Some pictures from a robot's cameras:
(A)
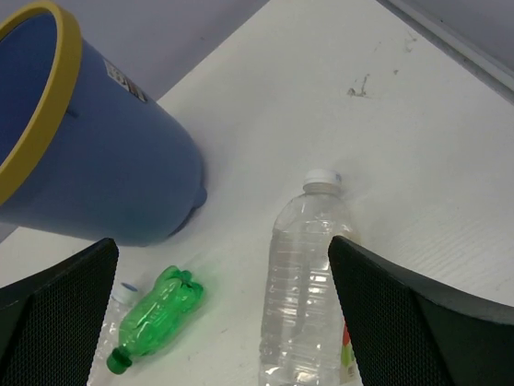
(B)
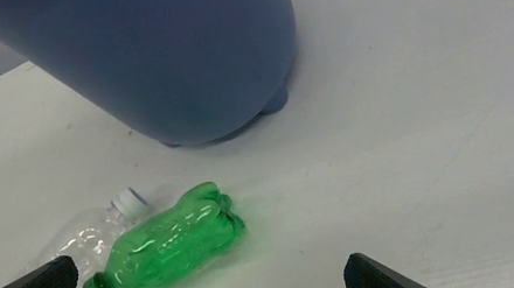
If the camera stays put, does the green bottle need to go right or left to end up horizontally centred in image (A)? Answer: Right.
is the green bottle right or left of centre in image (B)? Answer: Left.
